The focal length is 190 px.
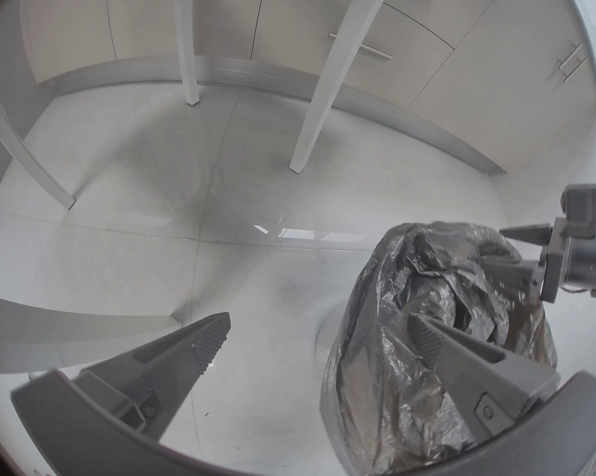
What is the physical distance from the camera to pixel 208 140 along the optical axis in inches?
14.56

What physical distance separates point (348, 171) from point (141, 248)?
1.494 ft

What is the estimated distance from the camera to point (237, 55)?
32.3cm

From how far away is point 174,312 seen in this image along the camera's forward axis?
0.846 ft

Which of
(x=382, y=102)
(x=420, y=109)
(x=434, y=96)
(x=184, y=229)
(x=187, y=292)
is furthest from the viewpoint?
(x=382, y=102)

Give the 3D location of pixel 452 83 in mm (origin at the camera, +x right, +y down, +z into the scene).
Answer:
(419, -423, 322)

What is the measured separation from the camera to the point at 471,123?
1.408 ft

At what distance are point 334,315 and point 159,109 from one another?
0.62 metres

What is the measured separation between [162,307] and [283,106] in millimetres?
546

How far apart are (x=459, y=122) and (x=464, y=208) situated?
1.010ft

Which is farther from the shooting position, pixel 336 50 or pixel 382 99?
pixel 382 99

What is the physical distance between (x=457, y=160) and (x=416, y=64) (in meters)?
0.57

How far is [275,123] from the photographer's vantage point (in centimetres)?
43.3

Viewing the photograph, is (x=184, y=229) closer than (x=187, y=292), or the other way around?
(x=187, y=292)

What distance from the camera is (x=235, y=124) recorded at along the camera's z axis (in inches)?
15.82

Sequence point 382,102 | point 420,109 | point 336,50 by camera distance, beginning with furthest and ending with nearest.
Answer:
1. point 382,102
2. point 420,109
3. point 336,50

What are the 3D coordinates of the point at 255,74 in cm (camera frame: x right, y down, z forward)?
(-12.7, -44.8, 41.8)

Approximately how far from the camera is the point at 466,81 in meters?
0.30

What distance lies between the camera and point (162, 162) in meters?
0.33

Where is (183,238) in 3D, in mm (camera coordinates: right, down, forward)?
(-193, 4, 298)

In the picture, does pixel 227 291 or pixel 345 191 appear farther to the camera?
pixel 345 191

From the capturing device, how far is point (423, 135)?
1.920 feet

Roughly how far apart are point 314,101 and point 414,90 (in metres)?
0.39
